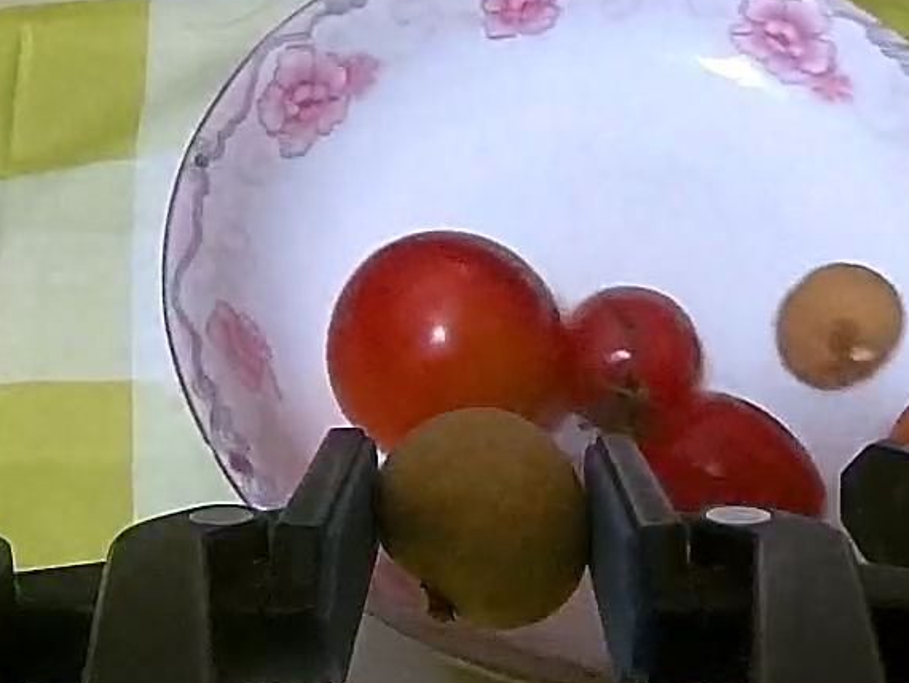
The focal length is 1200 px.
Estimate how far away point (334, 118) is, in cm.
26.4
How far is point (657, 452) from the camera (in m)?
0.203
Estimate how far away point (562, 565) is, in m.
0.142
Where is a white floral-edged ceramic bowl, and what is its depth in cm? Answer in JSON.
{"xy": [625, 69], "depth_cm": 28.9}
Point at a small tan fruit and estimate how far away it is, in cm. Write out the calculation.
Pixel: (841, 324)
Edge pixels: (791, 373), (886, 279)
Size in pixels = √((886 - 791)² + (373 - 279)²) = 134 px
Actual size ≈ 2.7 cm
Depth = focal length × actual size / size in pixels = 1200 × 2.7 / 134 = 24.2 cm
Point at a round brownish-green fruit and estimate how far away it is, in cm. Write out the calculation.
Pixel: (485, 516)
Edge pixels: (484, 407), (484, 629)
Size in pixels = 629 - 407 = 222 px
Actual size ≈ 2.8 cm
Depth = focal length × actual size / size in pixels = 1200 × 2.8 / 222 = 15.1 cm
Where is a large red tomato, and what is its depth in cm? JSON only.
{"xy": [442, 335], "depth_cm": 20.3}
